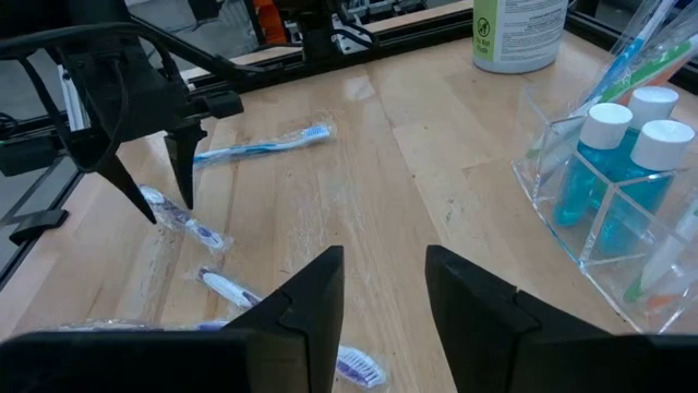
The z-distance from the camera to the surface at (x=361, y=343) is 0.24 m.
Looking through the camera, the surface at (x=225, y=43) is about 3.18 m away.
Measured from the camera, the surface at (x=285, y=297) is 0.07 m away.
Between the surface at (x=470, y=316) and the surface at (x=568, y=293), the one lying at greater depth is the surface at (x=568, y=293).
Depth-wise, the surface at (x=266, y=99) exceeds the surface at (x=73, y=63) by 0.29 m.
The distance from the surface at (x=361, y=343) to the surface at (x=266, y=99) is 0.42 m.
